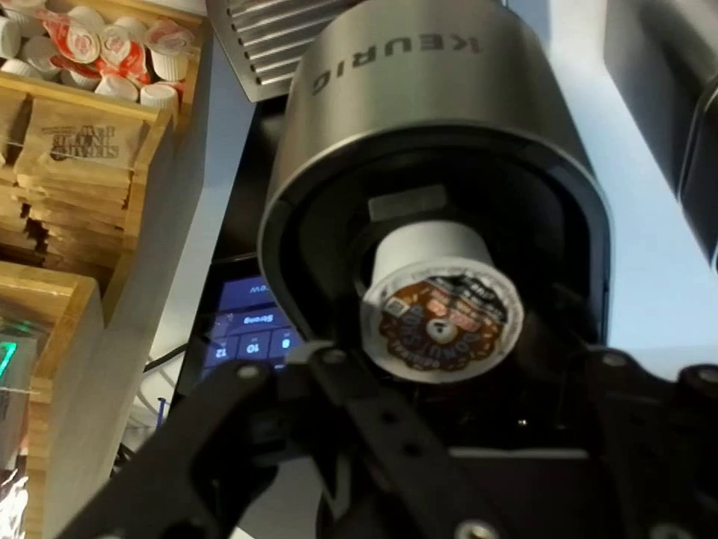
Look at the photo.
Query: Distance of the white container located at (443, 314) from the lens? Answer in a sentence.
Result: The z-distance from the camera to the white container located at (443, 314) is 15.9 cm.
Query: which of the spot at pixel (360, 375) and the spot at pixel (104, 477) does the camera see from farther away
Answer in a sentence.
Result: Between the spot at pixel (360, 375) and the spot at pixel (104, 477), the object deeper in the scene is the spot at pixel (104, 477).
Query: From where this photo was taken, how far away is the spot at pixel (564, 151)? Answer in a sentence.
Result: From where the picture was taken, the spot at pixel (564, 151) is about 15.8 cm away.
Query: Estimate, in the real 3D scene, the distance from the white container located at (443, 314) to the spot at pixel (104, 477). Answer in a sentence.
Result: The real-world distance between the white container located at (443, 314) and the spot at pixel (104, 477) is approximately 27.0 cm.
